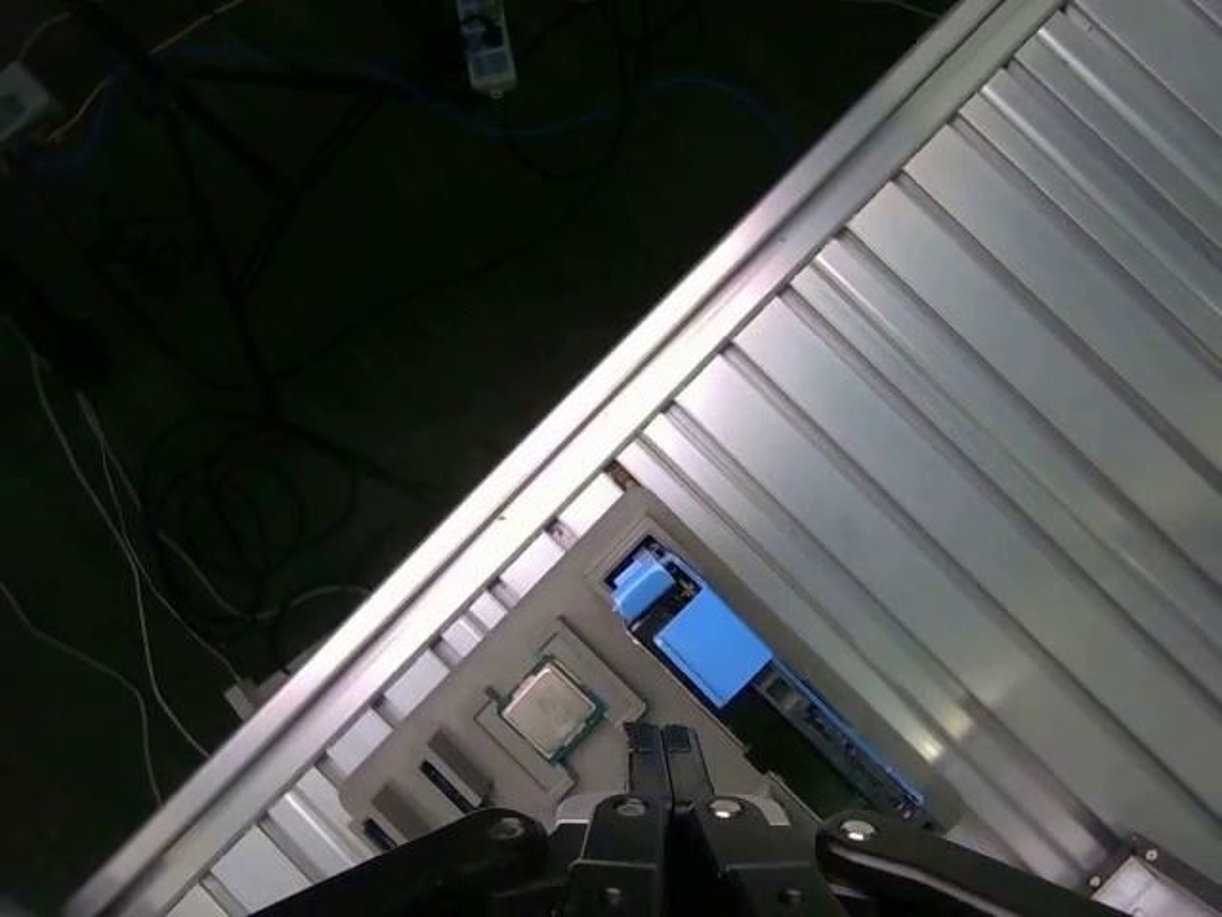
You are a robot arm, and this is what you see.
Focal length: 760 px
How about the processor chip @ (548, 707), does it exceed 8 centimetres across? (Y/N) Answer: N
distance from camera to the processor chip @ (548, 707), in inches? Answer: 13.4 inches
